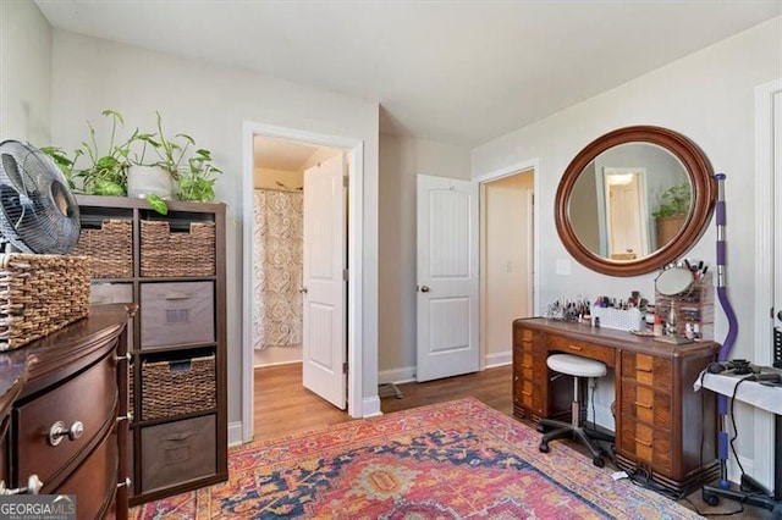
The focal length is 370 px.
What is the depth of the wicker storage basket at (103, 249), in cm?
182.7
